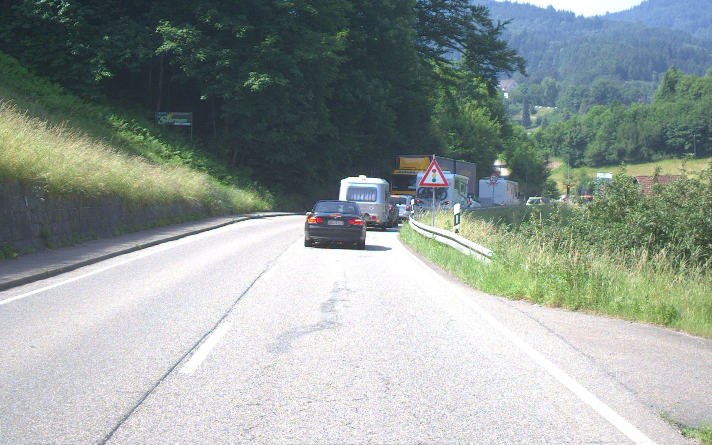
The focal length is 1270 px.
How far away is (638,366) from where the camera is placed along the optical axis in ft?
38.1

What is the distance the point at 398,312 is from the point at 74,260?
1025 centimetres

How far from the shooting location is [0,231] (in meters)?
24.4

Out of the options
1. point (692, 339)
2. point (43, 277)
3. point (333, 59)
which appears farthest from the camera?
point (333, 59)

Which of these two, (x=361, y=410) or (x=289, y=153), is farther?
(x=289, y=153)

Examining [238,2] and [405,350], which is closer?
[405,350]

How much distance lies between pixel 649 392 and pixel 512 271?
10.0 meters

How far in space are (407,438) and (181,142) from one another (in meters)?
62.6

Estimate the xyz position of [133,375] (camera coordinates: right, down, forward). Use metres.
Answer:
(-1.80, 1.28, 10.42)

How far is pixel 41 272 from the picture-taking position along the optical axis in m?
21.6

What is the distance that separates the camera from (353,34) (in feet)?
228

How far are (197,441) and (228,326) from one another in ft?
21.8

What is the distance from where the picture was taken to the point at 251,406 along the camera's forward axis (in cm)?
903

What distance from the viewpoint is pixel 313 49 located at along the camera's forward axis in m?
70.3

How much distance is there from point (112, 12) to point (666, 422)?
68560 mm

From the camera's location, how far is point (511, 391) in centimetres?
998

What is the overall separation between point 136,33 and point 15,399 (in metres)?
62.9

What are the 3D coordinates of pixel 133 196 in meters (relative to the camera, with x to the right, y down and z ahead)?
(-6.88, -0.66, 39.67)

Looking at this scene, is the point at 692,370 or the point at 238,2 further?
the point at 238,2

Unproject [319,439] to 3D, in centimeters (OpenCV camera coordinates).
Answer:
(-22, 137, 792)

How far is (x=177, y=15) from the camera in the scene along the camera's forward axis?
242ft

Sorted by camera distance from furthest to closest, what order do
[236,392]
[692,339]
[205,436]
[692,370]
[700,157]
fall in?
[700,157] > [692,339] > [692,370] > [236,392] > [205,436]

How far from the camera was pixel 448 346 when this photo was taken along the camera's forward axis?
42.2 ft
